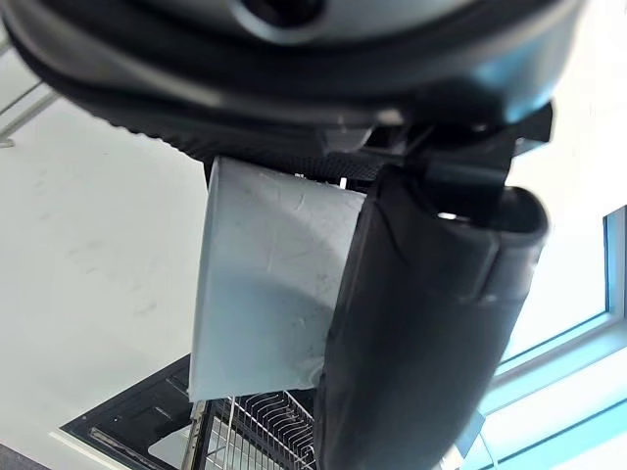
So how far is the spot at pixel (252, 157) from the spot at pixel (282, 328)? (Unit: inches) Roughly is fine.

Best guess: 2 in.

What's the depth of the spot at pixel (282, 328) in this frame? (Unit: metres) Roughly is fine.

Estimated at 0.09 m.

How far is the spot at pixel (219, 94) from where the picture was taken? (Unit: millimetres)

Its depth is about 46 mm.

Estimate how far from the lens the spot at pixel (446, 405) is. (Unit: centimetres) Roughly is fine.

6 cm, roughly.

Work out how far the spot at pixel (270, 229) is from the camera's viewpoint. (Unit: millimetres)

84 mm or so.

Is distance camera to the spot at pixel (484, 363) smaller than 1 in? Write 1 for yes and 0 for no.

0

